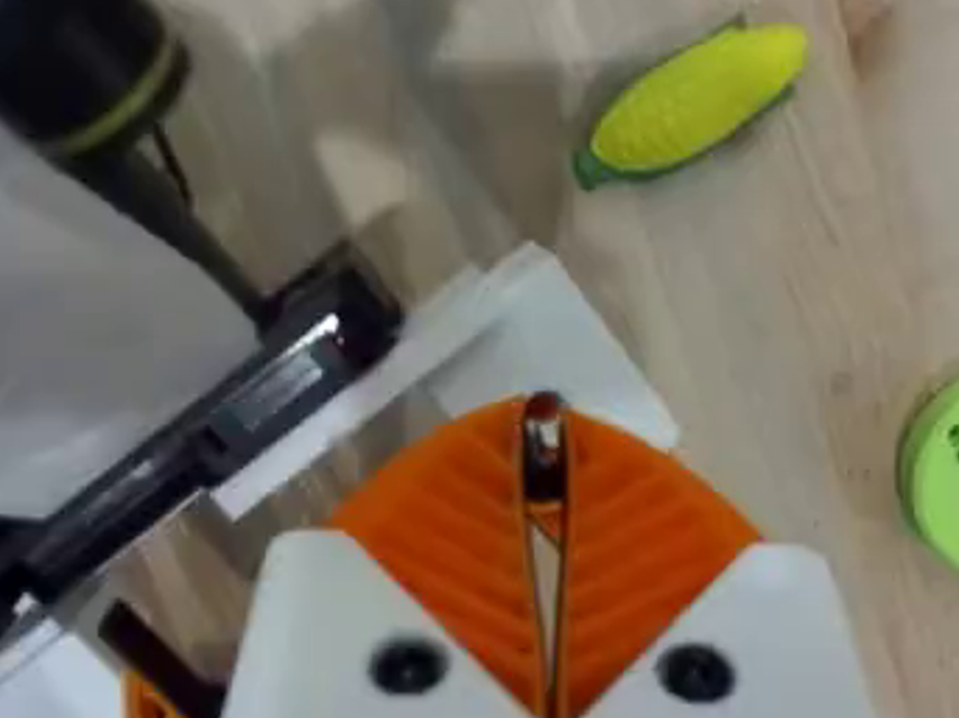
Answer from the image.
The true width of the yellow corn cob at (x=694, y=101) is 4 cm.
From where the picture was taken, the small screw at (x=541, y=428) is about 19 cm away.
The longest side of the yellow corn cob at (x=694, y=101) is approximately 9 cm.
